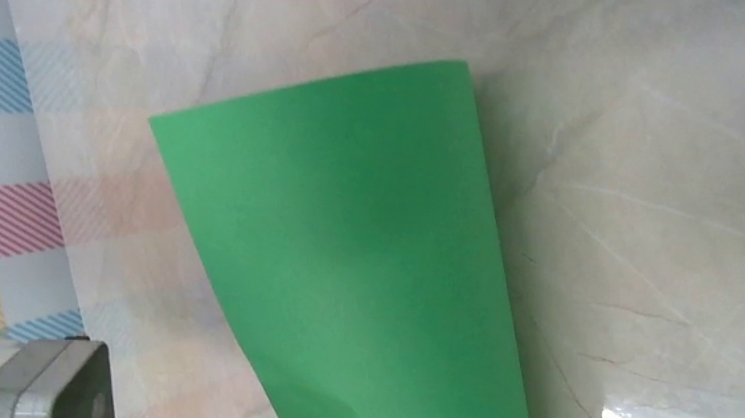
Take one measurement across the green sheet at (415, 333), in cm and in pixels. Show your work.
Actual size ≈ 8.0 cm
Edge pixels: (250, 362), (509, 317)
Apparent size = √((509 − 250)² + (362 − 317)²) = 263 px
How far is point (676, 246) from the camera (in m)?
0.13
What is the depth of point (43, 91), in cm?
56.2
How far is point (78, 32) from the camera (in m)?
0.43
